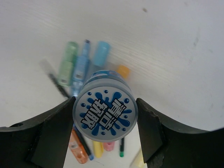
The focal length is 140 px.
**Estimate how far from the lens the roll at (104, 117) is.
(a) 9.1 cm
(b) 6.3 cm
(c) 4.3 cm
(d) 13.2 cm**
(d) 13.2 cm

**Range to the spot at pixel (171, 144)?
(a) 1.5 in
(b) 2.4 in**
(b) 2.4 in

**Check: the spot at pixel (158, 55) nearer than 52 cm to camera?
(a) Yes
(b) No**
(a) Yes

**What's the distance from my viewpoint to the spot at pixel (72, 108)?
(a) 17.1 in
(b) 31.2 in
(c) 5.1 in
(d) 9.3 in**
(c) 5.1 in

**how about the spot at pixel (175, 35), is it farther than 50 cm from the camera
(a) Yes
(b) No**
(b) No

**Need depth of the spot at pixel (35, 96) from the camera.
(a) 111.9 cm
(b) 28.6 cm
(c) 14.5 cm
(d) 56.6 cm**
(b) 28.6 cm

